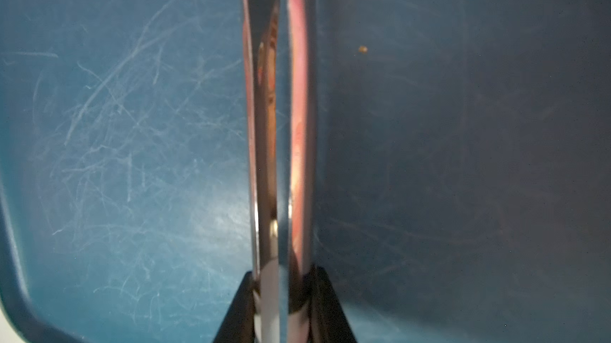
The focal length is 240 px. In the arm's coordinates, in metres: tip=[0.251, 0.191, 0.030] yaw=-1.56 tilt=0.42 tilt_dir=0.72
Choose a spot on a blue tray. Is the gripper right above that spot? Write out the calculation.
Blue tray: at (100, 157)
Going straight down, the gripper lands at: (283, 284)
Gap right in the image ≈ -0.102 m
Gap up in the image ≈ 0.040 m
Image right, in the arm's axes = (cos(yaw), sin(yaw)) = (cos(-1.56), sin(-1.56)) = (0.011, -1.000)
Image up, in the arm's axes = (-sin(yaw), cos(yaw)) = (1.000, 0.011)
Move = gap right * image right + gap up * image up = -0.102 * (0.011, -1.000) + 0.040 * (1.000, 0.011) = (0.039, 0.102) m
New position = tip + move = (0.251, 0.191) + (0.039, 0.102) = (0.290, 0.293) m
Distance to move = sqrt(0.039^2 + 0.102^2) = 0.109 m
Lined up (within 0.02 m)? 0.109 >= 0.02, so no
